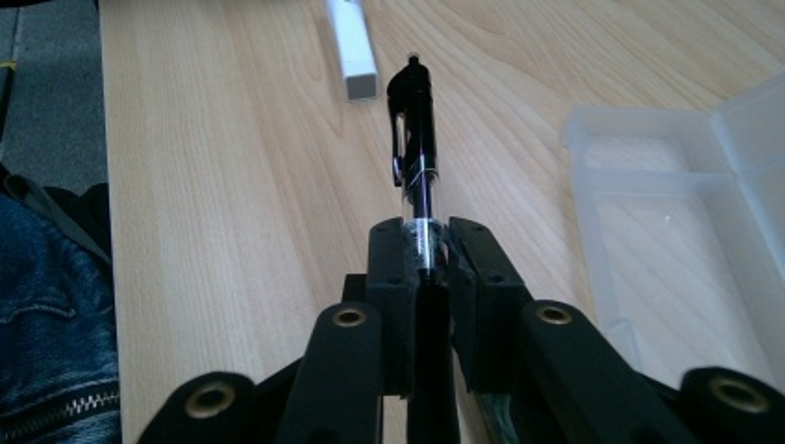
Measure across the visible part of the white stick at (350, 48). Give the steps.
Actual size: about 2.0 cm
Opposite edges: (338, 51), (371, 44)
Size in pixels = sqrt((371 - 338)^2 + (51 - 44)^2) = 34 px
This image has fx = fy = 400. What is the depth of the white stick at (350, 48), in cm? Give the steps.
Distance from the camera = focal length * actual size / size in pixels = 400 * 2.0 / 34 = 23.5 cm
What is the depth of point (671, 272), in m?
0.187
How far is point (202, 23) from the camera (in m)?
0.279
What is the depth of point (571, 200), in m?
0.207
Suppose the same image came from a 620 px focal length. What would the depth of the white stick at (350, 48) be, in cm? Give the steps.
Distance from the camera = focal length * actual size / size in pixels = 620 * 2.0 / 34 = 36.5 cm
